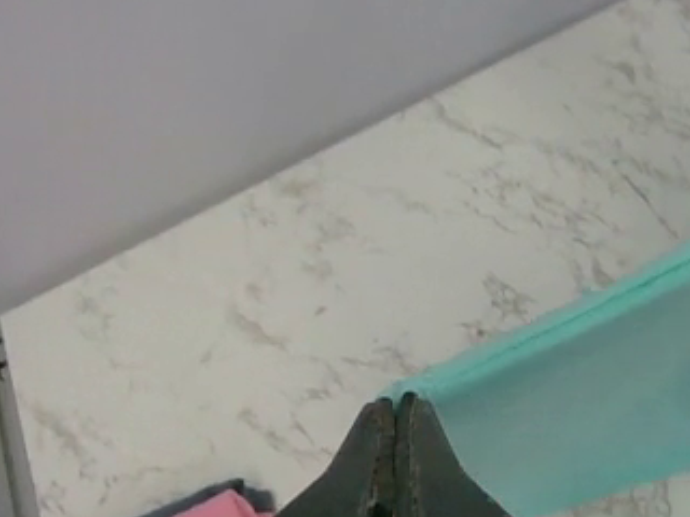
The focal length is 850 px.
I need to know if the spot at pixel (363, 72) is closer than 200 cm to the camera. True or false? true
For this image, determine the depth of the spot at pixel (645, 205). approx. 71.8 cm
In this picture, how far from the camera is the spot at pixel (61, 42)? approx. 68.0 cm
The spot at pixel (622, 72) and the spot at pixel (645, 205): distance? approx. 16.0 cm
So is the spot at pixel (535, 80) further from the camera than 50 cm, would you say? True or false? true
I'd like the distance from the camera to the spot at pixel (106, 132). approx. 75.3 cm
